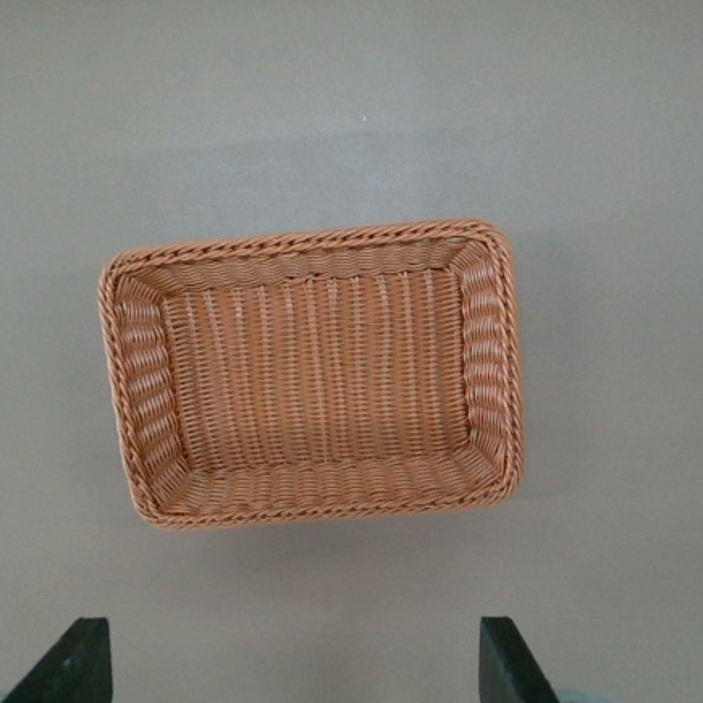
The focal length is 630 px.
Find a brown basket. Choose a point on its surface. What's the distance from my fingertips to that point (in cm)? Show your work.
Where the fingertips would meet: at (297, 631), depth: about 16.4 cm
Brown basket: at (319, 372), depth: about 58.2 cm
Forward = object depth - fingertip depth = 58.2 - 16.4 = 41.8 cm
Right of the fingertips: about -0.6 cm
Down from the fingertips: about -8.3 cm
Distance = sqrt(forward^2 + right^2 + down^2) = sqrt(41.8^2 + (-0.6)^2 + (-8.3)^2) = 42.6 cm
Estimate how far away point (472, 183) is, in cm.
55.0
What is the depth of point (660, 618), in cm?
61.8
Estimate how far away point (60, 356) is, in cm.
58.3
